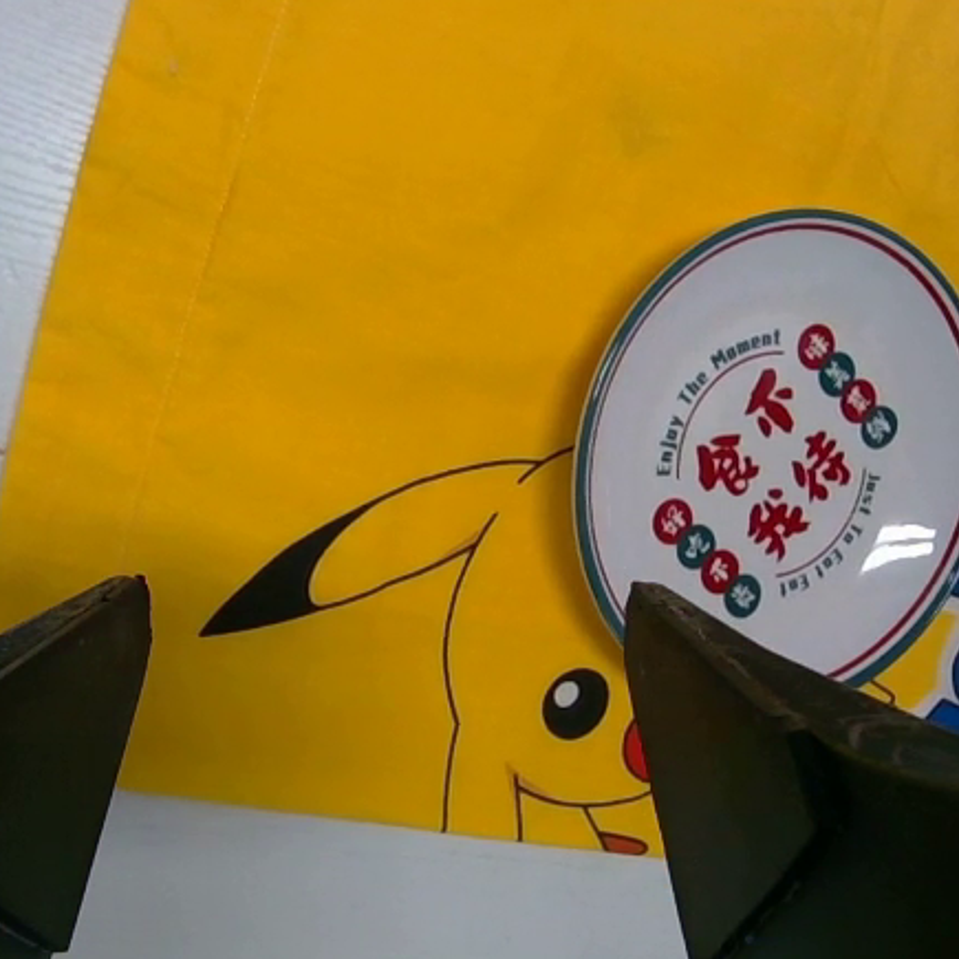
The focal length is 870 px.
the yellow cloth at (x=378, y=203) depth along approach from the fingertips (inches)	7.2
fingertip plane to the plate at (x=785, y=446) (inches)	6.4
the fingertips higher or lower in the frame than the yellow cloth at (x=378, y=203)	lower
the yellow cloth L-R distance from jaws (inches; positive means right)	-0.3
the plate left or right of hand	right
